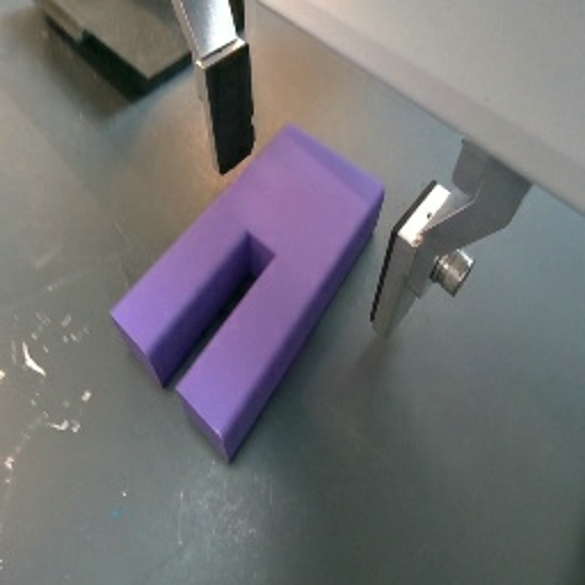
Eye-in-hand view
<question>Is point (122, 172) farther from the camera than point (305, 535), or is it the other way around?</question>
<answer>point (122, 172)</answer>
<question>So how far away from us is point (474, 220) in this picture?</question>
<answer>9.5 centimetres</answer>
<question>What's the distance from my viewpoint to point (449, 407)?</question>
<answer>12.9 centimetres</answer>
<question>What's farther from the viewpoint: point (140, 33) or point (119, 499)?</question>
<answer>point (140, 33)</answer>
